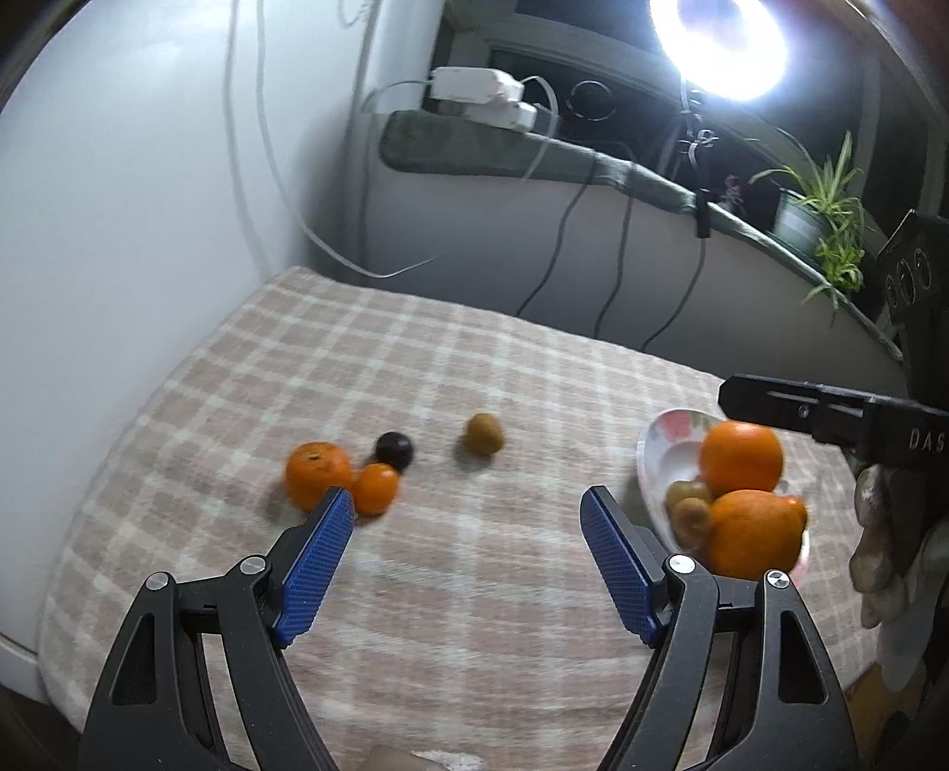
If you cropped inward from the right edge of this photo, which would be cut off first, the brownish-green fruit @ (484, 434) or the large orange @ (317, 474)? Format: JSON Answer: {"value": "the brownish-green fruit"}
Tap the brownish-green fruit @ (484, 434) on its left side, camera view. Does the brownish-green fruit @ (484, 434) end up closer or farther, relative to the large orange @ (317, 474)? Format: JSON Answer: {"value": "farther"}
